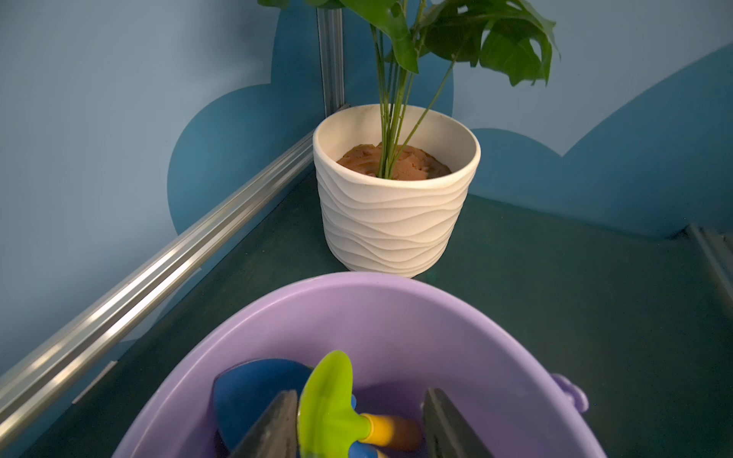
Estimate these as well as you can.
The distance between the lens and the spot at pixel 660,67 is 338mm.
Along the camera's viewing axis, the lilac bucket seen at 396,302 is 162mm out.
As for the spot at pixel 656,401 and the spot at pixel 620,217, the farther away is the spot at pixel 620,217.
